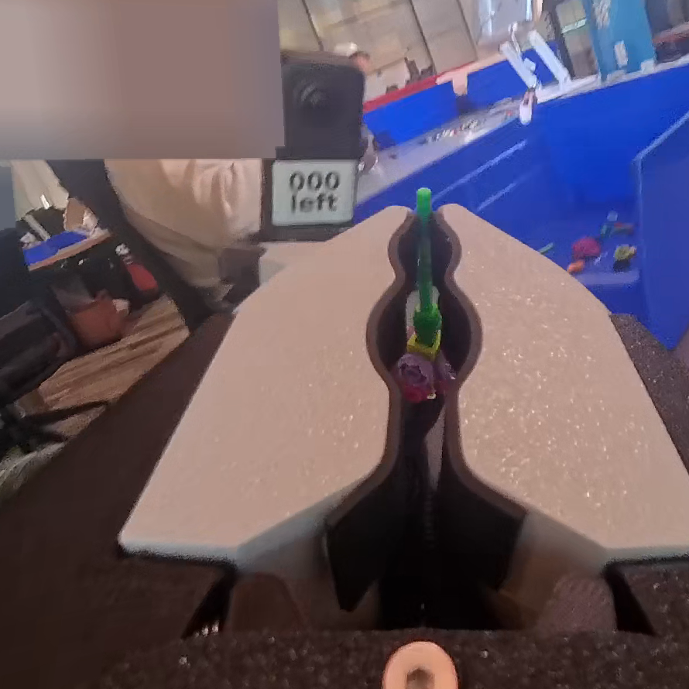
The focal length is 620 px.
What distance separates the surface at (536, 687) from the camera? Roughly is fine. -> 5 centimetres
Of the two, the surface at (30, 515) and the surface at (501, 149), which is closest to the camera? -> the surface at (30, 515)
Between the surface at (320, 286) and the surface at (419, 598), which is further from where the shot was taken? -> the surface at (419, 598)
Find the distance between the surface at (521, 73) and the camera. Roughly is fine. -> 138 centimetres
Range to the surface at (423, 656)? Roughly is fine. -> 6 centimetres
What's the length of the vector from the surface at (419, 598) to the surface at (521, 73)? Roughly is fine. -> 145 centimetres
